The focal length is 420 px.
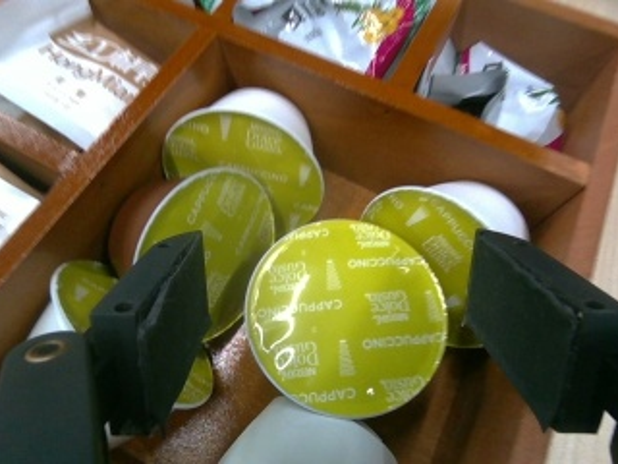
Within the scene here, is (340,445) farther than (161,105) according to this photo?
No

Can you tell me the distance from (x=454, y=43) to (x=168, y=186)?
4.86 inches

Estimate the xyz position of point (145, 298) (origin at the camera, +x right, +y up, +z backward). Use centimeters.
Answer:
(-2.6, -1.1, -6.7)

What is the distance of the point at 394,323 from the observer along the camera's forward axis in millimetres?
108

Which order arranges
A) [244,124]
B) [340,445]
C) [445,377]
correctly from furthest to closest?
[445,377] → [244,124] → [340,445]

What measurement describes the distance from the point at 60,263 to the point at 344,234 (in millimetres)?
78

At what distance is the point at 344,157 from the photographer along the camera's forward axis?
0.156 metres

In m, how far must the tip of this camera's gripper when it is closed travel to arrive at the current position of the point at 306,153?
0.033

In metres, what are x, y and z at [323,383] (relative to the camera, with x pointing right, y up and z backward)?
(0.003, -0.037, -0.101)

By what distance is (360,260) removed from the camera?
0.382ft

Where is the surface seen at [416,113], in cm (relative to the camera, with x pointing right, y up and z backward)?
(3.1, 3.5, -12.4)

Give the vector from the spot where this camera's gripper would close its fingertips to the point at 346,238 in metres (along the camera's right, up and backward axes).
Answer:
(0.004, 0.006, -0.006)

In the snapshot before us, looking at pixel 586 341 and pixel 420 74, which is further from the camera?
pixel 420 74

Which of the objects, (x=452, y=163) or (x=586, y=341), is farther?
(x=452, y=163)

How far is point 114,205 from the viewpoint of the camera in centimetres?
12.2

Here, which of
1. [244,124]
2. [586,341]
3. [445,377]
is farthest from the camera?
[445,377]

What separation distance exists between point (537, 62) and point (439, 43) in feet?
0.154

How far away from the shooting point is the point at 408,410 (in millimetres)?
136

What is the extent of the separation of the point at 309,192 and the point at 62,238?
0.072 m

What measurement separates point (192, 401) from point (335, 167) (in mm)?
97

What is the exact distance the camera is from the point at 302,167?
0.420 ft

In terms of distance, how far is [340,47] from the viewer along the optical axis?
0.149m

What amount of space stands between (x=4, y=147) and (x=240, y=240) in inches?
2.87

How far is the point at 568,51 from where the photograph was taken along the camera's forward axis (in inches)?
5.88

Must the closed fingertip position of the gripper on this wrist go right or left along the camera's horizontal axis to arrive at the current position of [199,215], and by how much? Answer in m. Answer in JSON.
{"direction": "left", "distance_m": 0.036}

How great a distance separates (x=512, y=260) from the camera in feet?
0.263

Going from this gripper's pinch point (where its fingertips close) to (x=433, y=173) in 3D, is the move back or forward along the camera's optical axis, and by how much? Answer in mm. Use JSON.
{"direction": "forward", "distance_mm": 26}
